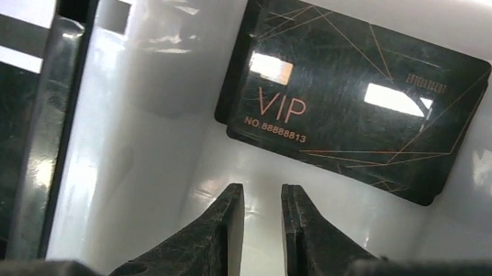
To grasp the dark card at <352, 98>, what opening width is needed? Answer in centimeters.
Maybe 5.6 centimeters.
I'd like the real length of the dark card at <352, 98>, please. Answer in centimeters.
around 9.0 centimeters
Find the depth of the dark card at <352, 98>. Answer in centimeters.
Estimated at 14.9 centimeters.
